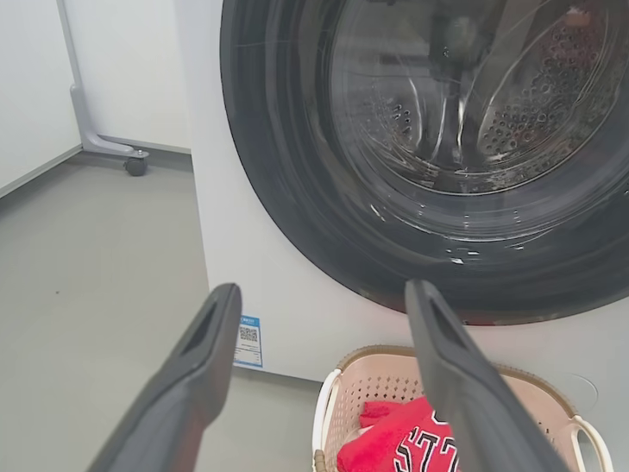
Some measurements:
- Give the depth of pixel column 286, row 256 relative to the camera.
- 50 cm
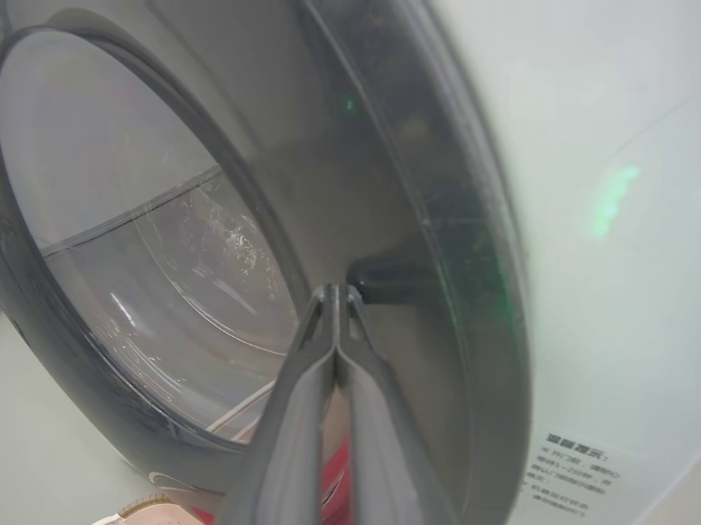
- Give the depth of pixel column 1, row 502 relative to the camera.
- 46 cm
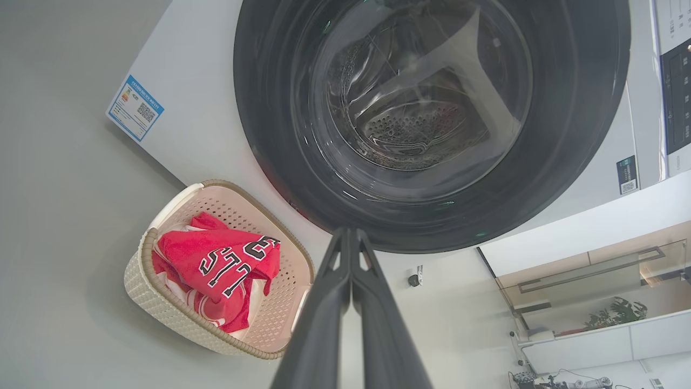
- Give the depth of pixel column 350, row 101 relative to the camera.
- 42 cm
